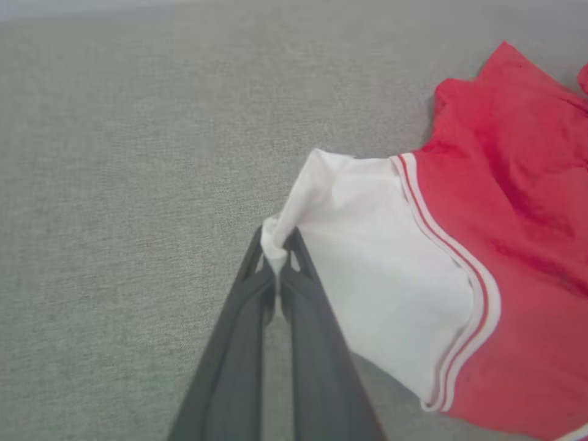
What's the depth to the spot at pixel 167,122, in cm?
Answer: 21.5 cm.
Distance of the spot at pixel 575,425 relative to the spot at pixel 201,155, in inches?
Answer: 10.5 in.
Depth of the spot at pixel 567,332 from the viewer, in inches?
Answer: 6.0 in.
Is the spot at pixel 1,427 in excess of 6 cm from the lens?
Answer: Yes.
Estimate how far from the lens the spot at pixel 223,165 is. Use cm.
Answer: 20.1 cm.
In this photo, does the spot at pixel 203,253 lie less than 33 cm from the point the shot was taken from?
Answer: Yes.
